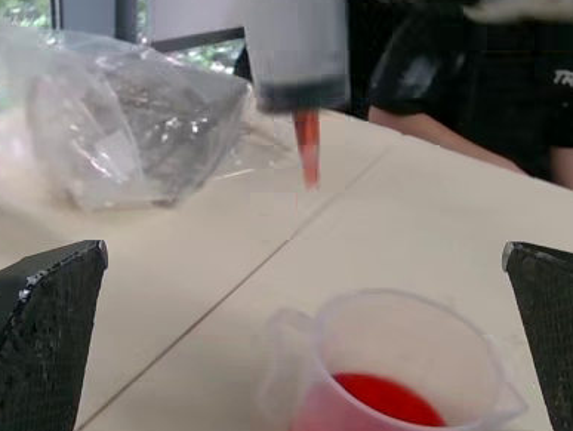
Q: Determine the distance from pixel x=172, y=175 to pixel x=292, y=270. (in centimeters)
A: 14.1
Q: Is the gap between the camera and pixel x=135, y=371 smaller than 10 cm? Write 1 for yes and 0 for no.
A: 0
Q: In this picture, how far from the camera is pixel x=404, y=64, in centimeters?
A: 103.9
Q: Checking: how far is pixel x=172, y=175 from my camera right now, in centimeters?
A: 52.1
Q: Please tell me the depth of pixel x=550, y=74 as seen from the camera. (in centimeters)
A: 101.6
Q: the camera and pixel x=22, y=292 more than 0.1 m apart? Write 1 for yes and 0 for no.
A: 0
